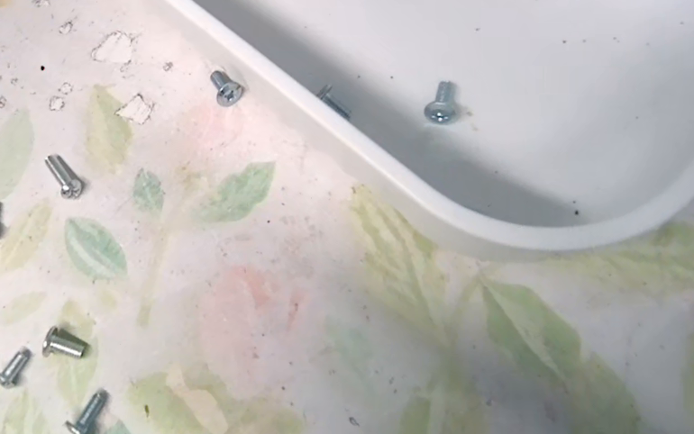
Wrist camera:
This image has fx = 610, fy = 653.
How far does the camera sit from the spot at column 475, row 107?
Its depth is about 26.7 centimeters.

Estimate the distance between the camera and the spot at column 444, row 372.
Looks like 24.3 centimeters.

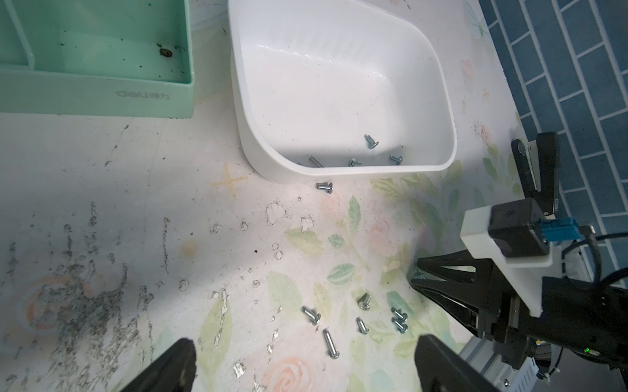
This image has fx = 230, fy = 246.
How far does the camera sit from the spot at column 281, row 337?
Its depth is about 20.4 centimeters.

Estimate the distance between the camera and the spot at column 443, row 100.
Looks like 27.5 centimeters.

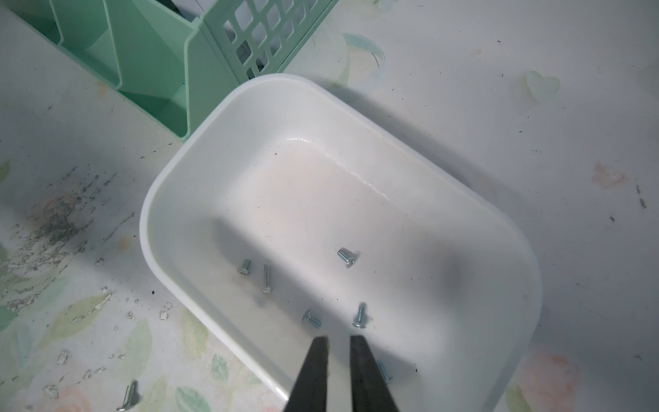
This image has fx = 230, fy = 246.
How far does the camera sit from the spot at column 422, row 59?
Its depth is about 25.4 centimeters.

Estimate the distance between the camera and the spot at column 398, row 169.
Looks like 18.6 centimeters.

